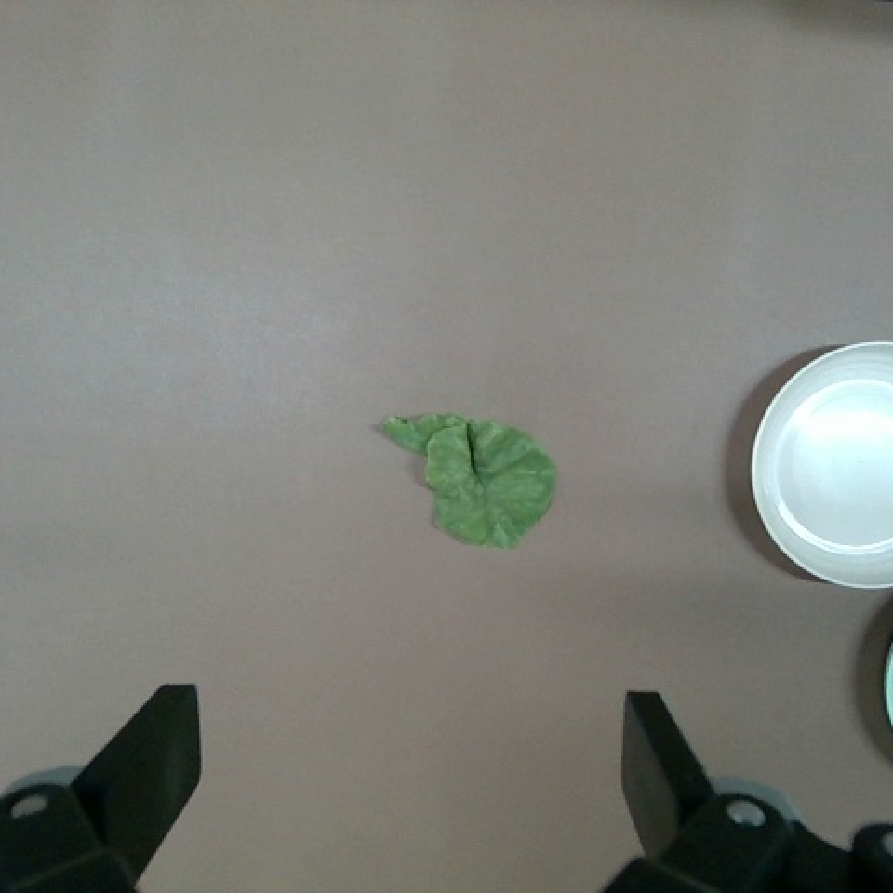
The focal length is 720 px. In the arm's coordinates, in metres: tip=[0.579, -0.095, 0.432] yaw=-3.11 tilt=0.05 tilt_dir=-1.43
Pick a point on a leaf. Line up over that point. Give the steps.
Leaf: pixel (492, 475)
Spot straight below the gripper: (449, 511)
Offset right in the picture ≈ 0.035 m
Offset up in the picture ≈ 0.030 m
Picture right, in the arm's axes = (cos(yaw), sin(yaw)) = (cos(-3.11), sin(-3.11)) = (-1.000, -0.032)
Picture up, in the arm's axes = (-sin(yaw), cos(yaw)) = (0.032, -1.000)
Move = offset right * picture right + offset up * picture up = 0.035 * (-1.000, -0.032) + 0.030 * (0.032, -1.000) = (-0.034, -0.031) m
New position = tip + move = (0.579, -0.095) + (-0.034, -0.031) = (0.545, -0.126) m
Length of the move = sqrt((-0.034)^2 + (-0.031)^2) = 0.046 m
Already lined up (within 0.02 m)? 0.046 >= 0.02, so no
